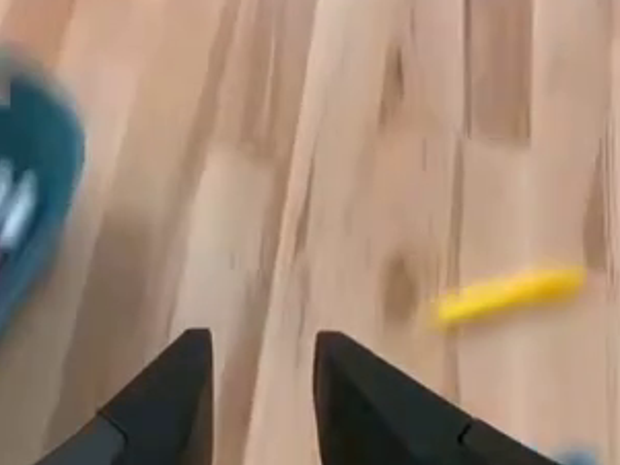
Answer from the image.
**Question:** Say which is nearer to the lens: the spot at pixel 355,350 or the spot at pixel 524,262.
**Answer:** spot at pixel 355,350

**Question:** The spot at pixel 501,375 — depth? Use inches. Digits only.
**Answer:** 13.5

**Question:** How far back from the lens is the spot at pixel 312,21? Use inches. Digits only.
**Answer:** 15.4

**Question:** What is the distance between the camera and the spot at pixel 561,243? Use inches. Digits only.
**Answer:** 15.0

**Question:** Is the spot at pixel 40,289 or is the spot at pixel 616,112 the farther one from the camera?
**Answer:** spot at pixel 616,112

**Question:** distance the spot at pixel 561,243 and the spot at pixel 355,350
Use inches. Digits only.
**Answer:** 12.1

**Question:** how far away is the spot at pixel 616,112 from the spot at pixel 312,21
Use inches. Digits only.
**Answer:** 7.4

